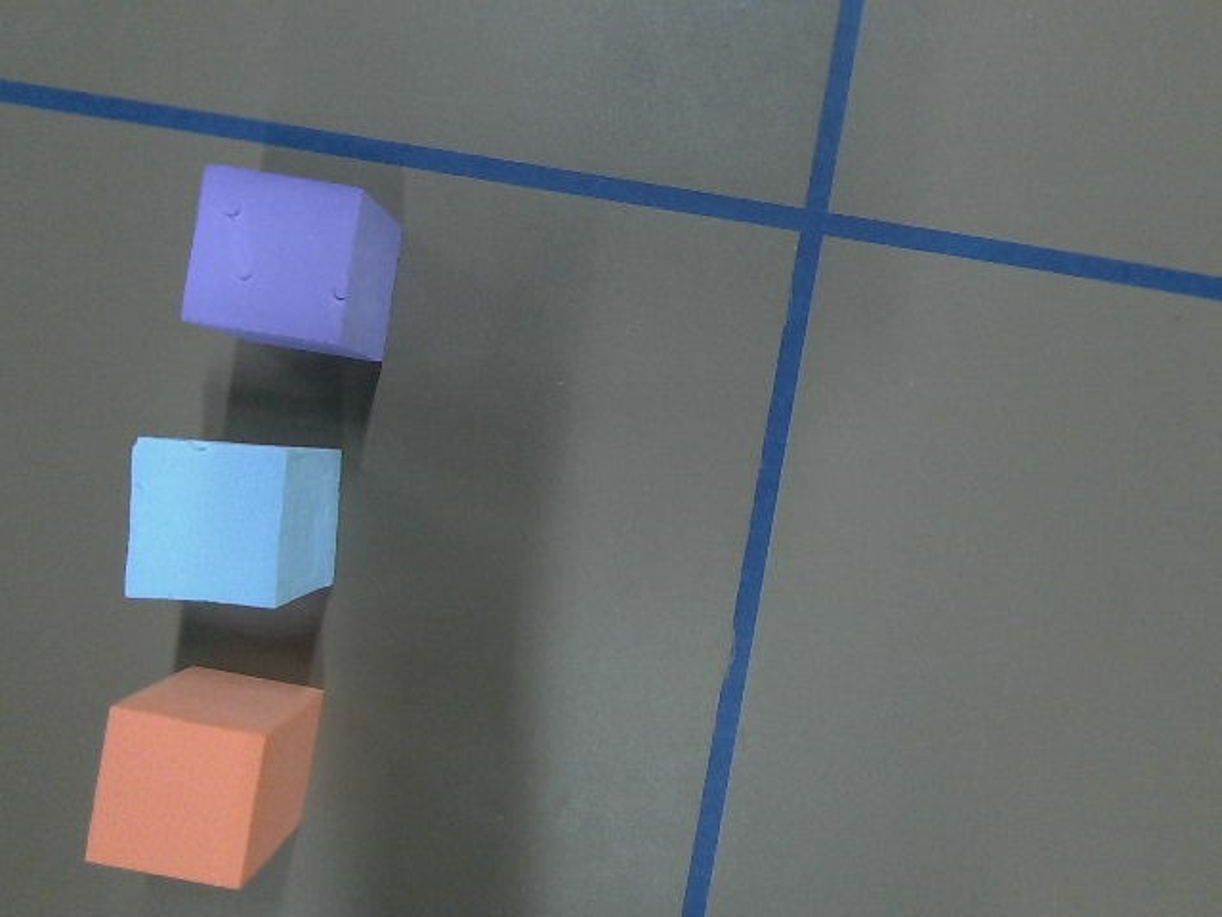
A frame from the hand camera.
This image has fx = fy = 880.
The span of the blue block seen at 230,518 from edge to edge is 5.7 cm.
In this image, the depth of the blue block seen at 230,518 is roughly 31.1 cm.
